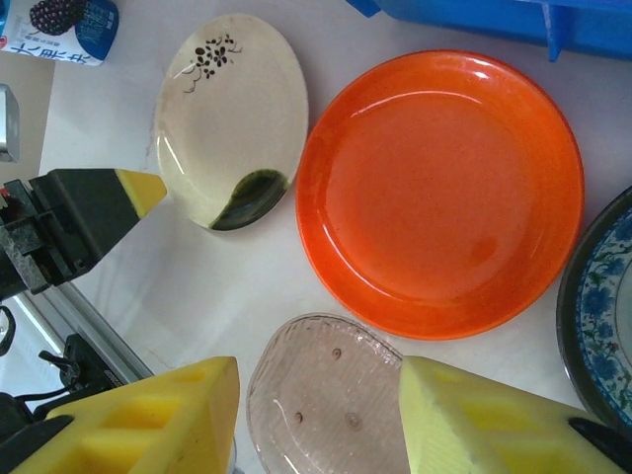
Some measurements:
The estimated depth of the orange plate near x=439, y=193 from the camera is 207 mm.
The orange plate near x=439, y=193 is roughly 148 mm across.
